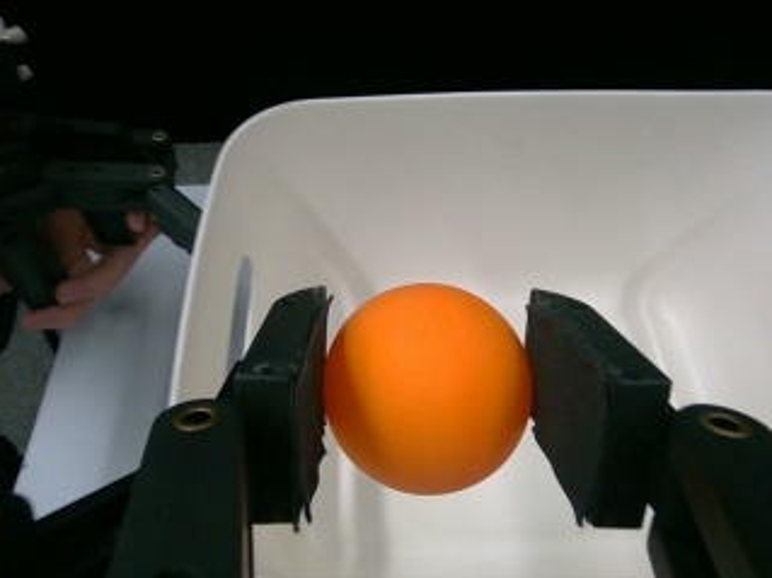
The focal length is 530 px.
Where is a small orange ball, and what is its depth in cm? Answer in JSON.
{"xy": [427, 363], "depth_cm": 7.5}
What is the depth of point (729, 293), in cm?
28.6
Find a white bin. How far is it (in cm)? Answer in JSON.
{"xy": [644, 201], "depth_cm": 27.8}
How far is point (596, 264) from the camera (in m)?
0.323
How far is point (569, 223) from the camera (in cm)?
29.1
